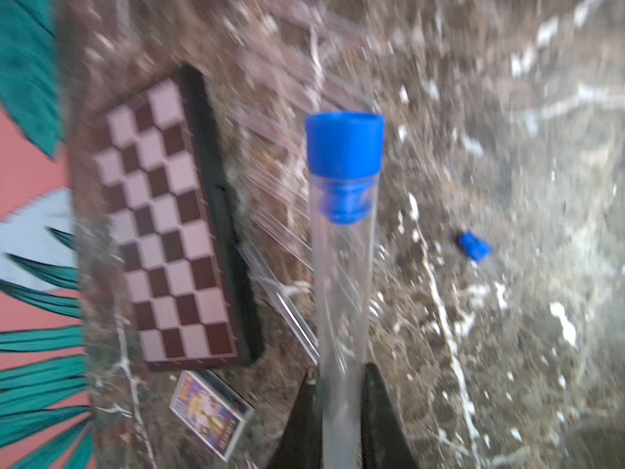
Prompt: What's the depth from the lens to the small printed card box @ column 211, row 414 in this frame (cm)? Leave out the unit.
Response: 28.8

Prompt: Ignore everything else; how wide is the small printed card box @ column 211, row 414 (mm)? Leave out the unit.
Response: 91

